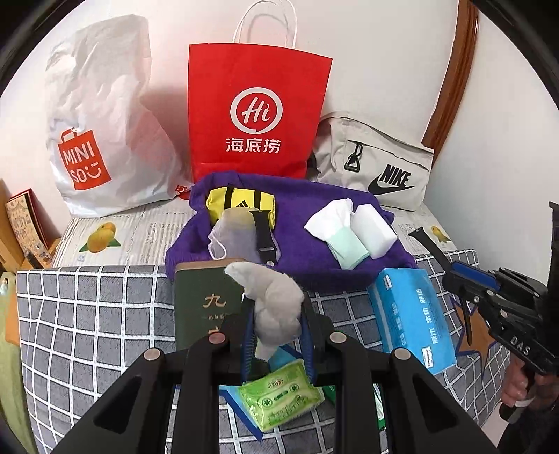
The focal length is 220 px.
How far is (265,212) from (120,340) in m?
0.267

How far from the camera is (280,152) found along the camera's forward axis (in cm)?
36.8

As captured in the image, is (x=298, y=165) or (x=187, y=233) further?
(x=298, y=165)

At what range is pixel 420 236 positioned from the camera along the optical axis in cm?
16.7

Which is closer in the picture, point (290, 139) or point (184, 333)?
point (184, 333)

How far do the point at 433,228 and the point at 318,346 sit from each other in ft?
1.840

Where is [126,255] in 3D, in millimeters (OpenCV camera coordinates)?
(-221, 18, 263)

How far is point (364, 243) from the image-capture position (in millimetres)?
338

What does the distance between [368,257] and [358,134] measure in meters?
0.251

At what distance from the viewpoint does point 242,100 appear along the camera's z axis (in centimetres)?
28.3

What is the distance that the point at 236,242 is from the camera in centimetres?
26.5

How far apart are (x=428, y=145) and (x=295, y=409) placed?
2.630 ft

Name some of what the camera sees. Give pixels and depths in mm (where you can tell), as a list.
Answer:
- mint-green cloth (349, 248): 313 mm
- checked bedspread (87, 307)
- white sponge block (376, 231): 309 mm
- grey crumpled cloth (273, 300): 95 mm
- grey face mask (231, 234): 270 mm

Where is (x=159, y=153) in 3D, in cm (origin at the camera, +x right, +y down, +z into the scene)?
(-18.9, -14.4, 28.9)

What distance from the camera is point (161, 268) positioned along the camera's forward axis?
24.6 centimetres

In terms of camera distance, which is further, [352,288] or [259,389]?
[352,288]

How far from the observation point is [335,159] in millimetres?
408

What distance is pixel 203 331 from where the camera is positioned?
0.166 m
